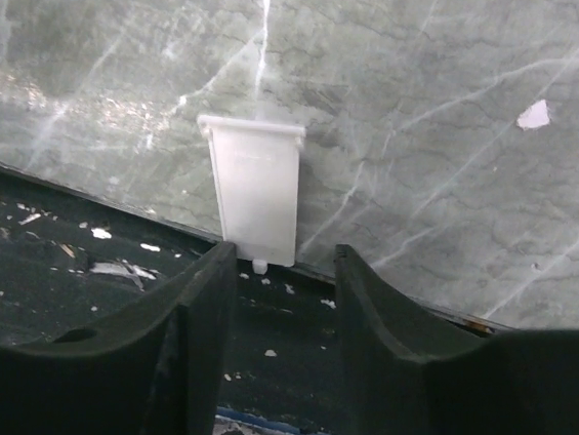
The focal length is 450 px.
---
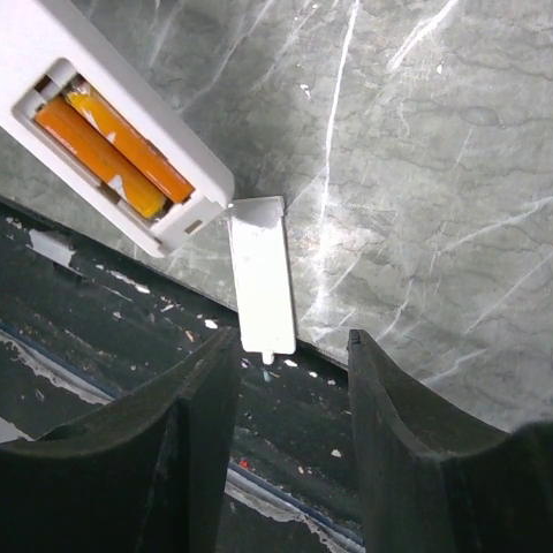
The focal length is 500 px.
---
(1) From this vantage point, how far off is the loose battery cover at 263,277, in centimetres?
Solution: 19.7 cm
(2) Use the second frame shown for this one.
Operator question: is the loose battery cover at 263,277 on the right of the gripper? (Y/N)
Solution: N
